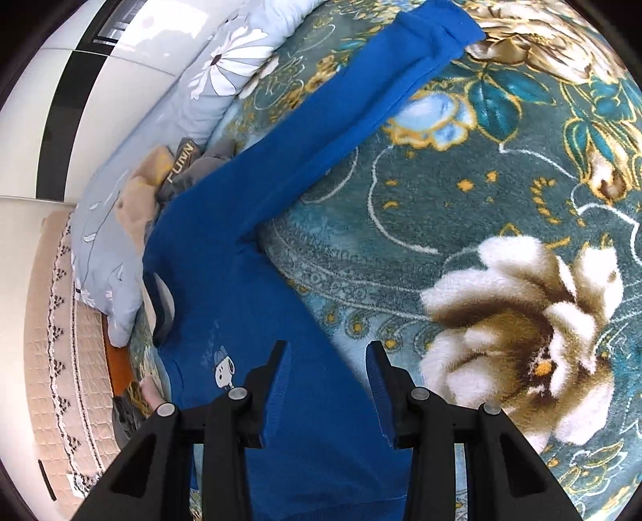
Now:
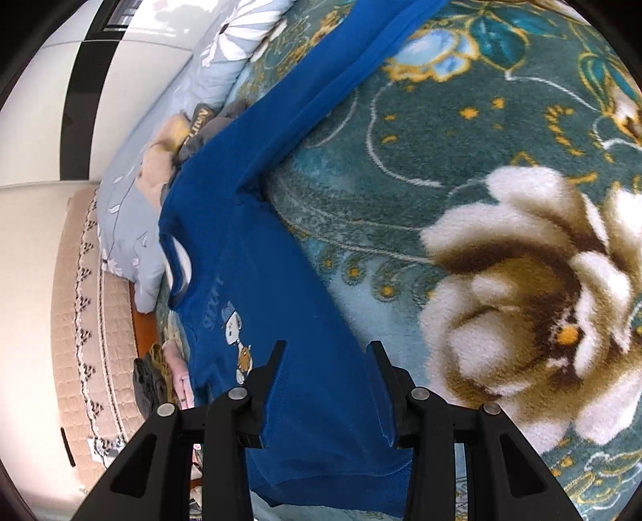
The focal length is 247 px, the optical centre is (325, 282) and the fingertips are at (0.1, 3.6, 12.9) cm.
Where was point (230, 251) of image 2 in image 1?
[224, 297]
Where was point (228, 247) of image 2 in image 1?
[222, 293]
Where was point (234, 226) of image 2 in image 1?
[229, 274]
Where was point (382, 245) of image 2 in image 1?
[385, 303]
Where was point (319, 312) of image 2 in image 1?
[321, 356]
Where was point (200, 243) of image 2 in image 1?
[187, 285]
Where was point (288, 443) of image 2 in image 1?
[291, 480]
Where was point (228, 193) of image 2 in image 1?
[225, 239]
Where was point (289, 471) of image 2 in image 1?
[294, 506]
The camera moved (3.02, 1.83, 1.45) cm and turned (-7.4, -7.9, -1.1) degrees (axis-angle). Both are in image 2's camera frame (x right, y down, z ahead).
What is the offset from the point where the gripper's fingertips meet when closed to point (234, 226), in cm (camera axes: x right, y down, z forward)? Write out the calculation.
Same point in image 1: (229, 274)
Lens distortion: small
With the camera's turn undone = (229, 274) rotated by (7.4, 7.9, 1.1) degrees = (266, 241)
Shift in x = 266 - 234 = 32 px
Pixels from centre = 266 - 325 = -59 px
Depth = (focal length * move right - pixels from centre * move ahead) / shift = (247 * 3.02 - (-59) * 1.45) / 32 = (745.94 - (-85.55)) / 32 = 831.49 / 32 = 26.0 cm
Right of the camera ≈ -10.3 cm
Down from the camera ≈ -6.3 cm
Offset = (right, down, depth) - fingertips = (-10.3, -6.3, 26.0) - (0.1, 3.6, 12.9) = (-10.4, -9.9, 13.1) cm
Would the fingertips close on that exact spot? no
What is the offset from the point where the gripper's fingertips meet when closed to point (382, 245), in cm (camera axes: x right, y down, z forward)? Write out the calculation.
Same point in image 1: (385, 303)
Lens distortion: small
With the camera's turn undone = (385, 303) rotated by (7.4, 7.9, 1.1) degrees = (422, 273)
Shift in x = 422 - 382 = 40 px
Pixels from centre = 422 - 325 = 97 px
Depth = (focal length * move right - pixels from centre * move ahead) / shift = (247 * 3.02 - 97 * 1.45) / 40 = (745.94 - 140.65) / 40 = 605.29 / 40 = 15.1 cm
Right of the camera = (x - centre x) * depth / focal length = (382 - 325) * 15.1 / 247 = 3.5 cm
Down from the camera = (y - centre y) * depth / focal length = (245 - 282) * 15.1 / 247 = -2.3 cm
Offset = (right, down, depth) - fingertips = (3.5, -2.3, 15.1) - (0.1, 3.6, 12.9) = (3.4, -5.9, 2.2) cm
Would the fingertips close on that exact spot? no
